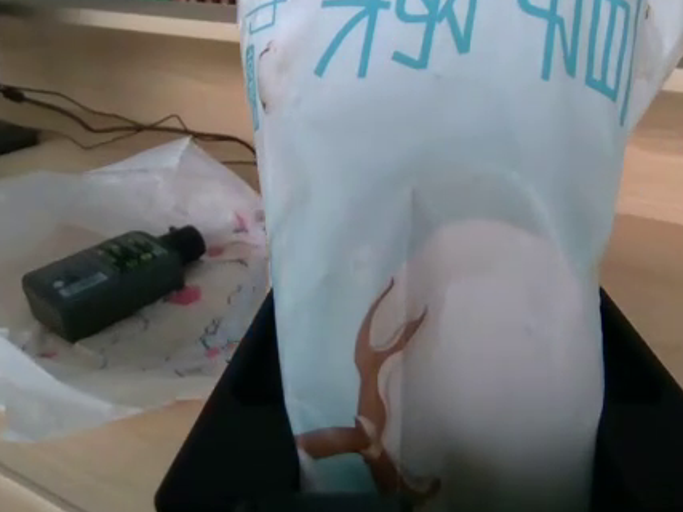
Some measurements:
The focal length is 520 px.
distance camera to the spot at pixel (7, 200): 46cm.
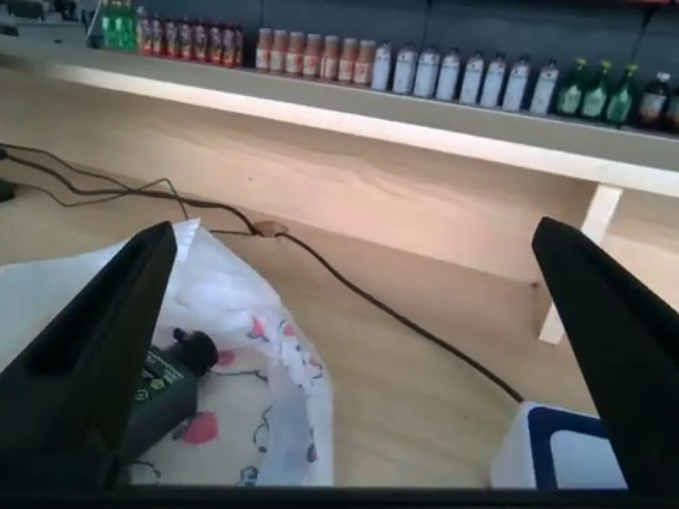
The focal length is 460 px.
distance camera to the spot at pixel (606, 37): 163cm.
